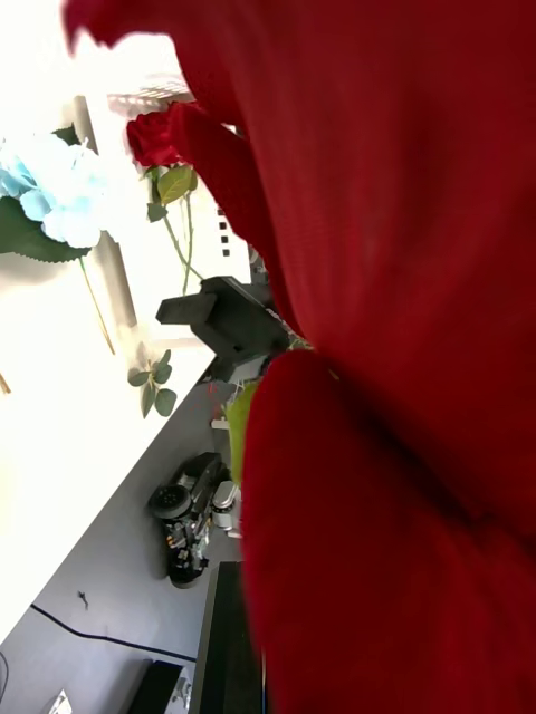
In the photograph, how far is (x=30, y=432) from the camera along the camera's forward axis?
0.469 metres

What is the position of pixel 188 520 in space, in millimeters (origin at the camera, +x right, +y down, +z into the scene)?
(-396, 838, 2236)

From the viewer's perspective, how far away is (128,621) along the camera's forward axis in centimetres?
200.0

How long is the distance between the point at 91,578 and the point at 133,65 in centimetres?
182.3

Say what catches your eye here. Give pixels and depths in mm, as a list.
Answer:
- red flower [155, 137]: 591 mm

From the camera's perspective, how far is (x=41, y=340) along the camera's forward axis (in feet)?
1.576

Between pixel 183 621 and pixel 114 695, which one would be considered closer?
pixel 114 695

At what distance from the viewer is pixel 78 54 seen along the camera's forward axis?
0.516 metres

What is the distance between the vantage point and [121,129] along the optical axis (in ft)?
1.945

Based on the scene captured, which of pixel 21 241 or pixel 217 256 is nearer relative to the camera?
pixel 21 241

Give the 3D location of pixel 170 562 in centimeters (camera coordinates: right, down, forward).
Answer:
(-51.4, 111.4, 235.3)

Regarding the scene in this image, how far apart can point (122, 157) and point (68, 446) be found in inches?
15.43

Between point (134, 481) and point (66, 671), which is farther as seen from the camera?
point (134, 481)

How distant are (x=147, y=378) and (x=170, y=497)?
1.666 metres

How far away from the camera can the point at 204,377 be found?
98.3cm

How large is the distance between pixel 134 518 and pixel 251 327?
1.915 metres

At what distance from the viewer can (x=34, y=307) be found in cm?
46.6

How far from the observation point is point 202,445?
9.030 ft
